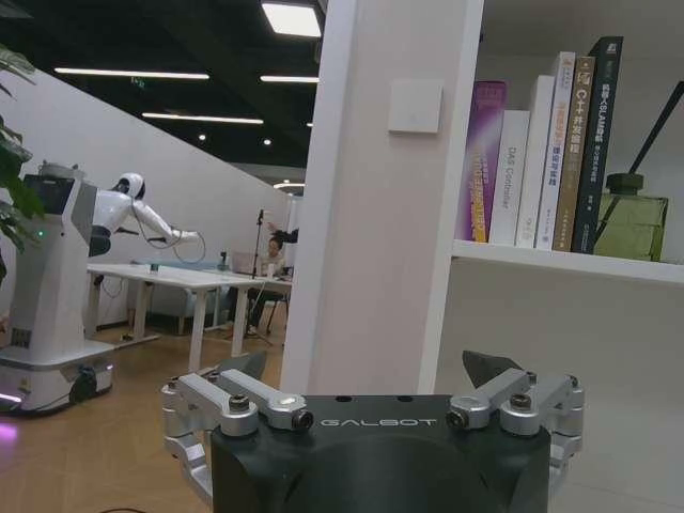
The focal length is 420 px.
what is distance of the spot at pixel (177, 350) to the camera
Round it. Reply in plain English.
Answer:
Depth: 3.7 meters.
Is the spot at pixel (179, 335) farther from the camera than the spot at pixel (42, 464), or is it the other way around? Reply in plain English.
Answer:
That's the spot at pixel (179, 335).
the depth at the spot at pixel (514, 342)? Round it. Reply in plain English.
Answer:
0.7 meters.
